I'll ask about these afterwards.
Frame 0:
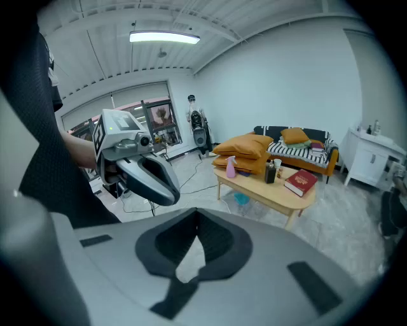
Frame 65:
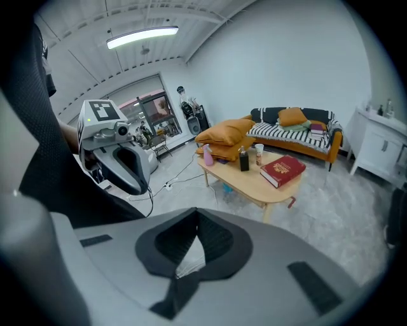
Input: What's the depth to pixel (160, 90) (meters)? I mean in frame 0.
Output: 2.57m
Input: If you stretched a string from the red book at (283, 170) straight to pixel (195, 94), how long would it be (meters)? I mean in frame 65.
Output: 3.63m
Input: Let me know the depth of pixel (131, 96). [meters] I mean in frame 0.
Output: 2.16m
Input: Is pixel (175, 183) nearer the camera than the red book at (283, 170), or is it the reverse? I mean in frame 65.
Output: the red book at (283, 170)
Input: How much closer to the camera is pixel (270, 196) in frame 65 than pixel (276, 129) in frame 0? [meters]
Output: 1.20m
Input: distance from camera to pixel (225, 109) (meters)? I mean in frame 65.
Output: 2.49m
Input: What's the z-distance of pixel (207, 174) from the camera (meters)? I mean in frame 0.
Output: 1.90m
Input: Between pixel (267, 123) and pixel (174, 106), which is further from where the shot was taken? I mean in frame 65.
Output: pixel (174, 106)
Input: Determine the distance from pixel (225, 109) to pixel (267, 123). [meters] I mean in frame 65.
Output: 1.30m
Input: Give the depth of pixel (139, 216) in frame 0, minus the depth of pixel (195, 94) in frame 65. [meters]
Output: -1.82m
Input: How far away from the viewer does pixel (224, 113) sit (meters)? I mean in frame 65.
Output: 2.59m
